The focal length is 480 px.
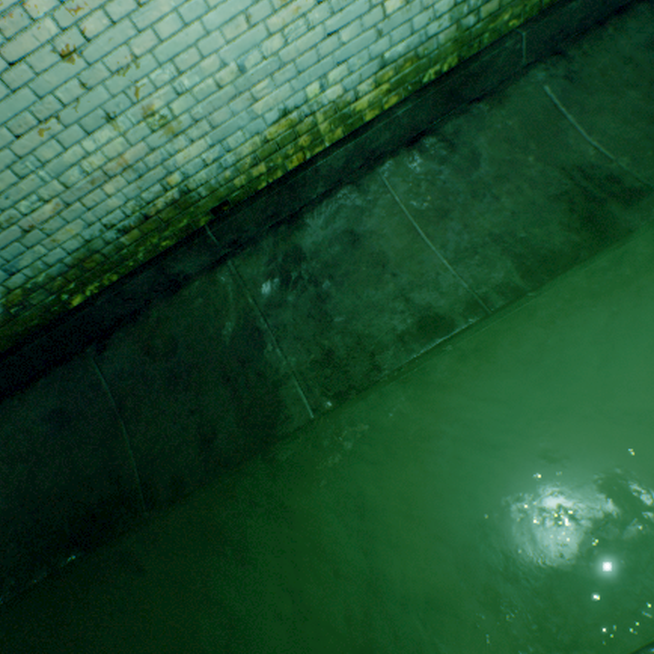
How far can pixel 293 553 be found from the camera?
272 cm

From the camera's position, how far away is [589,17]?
3.50 metres

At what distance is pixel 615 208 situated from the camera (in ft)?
10.2

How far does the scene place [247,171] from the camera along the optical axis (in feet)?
10.8

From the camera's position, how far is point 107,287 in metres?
3.42

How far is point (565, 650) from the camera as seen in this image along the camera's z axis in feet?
7.07

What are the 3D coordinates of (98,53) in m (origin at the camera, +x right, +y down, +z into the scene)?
(-1.19, -1.41, 2.44)

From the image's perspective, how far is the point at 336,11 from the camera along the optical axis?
2831mm

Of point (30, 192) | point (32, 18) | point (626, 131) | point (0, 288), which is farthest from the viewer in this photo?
point (626, 131)

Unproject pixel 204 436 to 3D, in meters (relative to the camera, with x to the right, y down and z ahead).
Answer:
(-0.83, 0.73, 3.16)

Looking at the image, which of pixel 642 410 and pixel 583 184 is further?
pixel 583 184

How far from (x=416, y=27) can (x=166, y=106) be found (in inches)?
64.9

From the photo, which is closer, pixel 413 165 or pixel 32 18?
pixel 32 18

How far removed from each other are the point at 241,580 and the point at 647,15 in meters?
4.53

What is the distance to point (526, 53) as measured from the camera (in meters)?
3.48

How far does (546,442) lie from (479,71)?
250 centimetres

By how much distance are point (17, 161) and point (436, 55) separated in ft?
8.88

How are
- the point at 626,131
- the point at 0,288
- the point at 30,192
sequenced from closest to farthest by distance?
the point at 30,192 < the point at 0,288 < the point at 626,131

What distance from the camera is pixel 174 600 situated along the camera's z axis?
2788 mm

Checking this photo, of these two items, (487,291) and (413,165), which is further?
(413,165)

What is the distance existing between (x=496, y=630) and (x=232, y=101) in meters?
3.16

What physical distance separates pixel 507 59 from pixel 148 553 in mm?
4088

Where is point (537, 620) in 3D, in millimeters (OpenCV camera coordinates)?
(948, 1337, 2241)
